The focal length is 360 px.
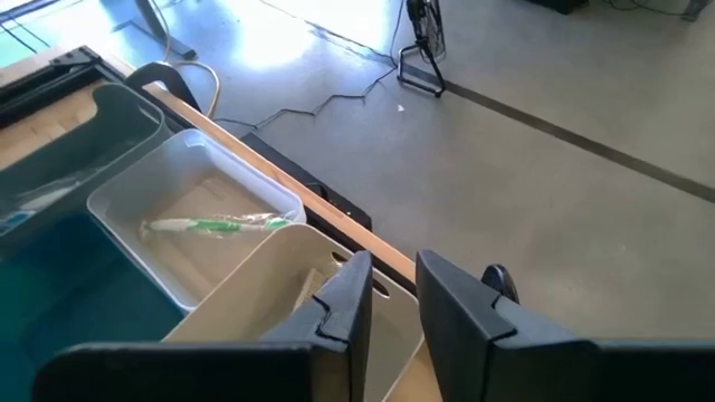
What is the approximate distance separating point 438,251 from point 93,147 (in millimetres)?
1090

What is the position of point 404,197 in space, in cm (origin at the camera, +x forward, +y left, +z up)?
(147.2, -16.4, 1.4)

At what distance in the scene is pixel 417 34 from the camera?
1648 mm

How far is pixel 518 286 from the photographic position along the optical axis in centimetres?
121.4

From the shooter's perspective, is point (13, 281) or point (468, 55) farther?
point (468, 55)

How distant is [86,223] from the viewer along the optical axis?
1.134 ft

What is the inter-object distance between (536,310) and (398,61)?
1.48 meters

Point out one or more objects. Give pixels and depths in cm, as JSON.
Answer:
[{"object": "green-handled brush", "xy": [212, 227], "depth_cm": 36.1}]

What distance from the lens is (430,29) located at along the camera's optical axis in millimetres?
1644

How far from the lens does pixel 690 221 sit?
1.31 metres

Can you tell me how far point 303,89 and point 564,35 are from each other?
1.56 metres

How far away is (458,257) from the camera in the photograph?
1.29m

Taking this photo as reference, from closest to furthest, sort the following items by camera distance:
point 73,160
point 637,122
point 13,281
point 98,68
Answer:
point 13,281
point 73,160
point 98,68
point 637,122

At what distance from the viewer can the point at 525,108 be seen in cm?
173.0

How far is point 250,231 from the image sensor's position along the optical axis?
0.35 metres

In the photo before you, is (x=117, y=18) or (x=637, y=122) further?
(x=117, y=18)

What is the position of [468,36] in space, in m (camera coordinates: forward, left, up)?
(2.149, -0.623, 0.984)

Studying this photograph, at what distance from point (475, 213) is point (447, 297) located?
1.38 metres
